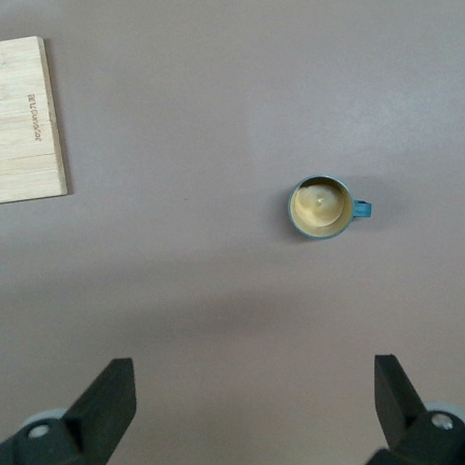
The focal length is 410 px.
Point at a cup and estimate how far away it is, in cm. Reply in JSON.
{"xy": [322, 206], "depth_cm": 60.8}
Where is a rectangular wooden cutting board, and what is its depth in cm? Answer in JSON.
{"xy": [3, 159], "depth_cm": 62.0}
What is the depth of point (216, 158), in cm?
61.3
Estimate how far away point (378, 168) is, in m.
0.596
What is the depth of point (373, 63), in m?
0.582
